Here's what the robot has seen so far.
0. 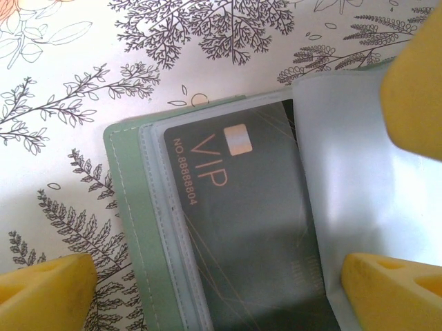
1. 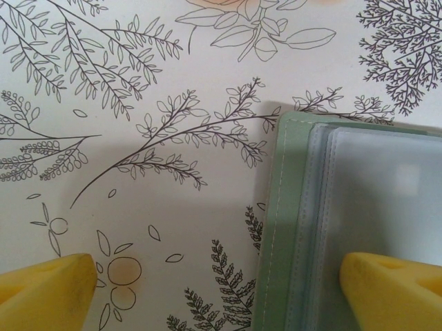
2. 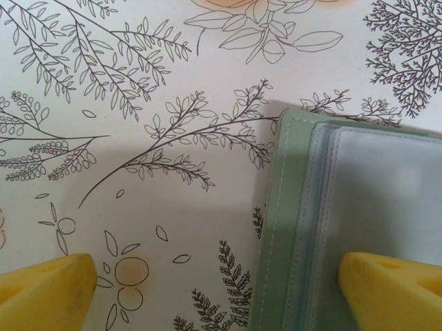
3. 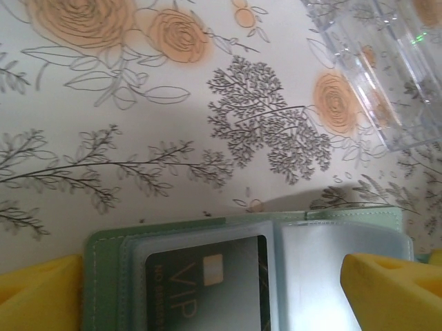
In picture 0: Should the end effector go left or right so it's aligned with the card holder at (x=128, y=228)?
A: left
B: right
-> A
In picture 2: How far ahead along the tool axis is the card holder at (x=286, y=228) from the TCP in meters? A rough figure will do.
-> 0.01m
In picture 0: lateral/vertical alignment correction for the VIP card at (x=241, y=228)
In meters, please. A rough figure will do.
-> Right by 0.00m, then up by 0.01m
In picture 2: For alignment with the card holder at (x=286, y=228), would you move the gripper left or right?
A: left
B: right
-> B
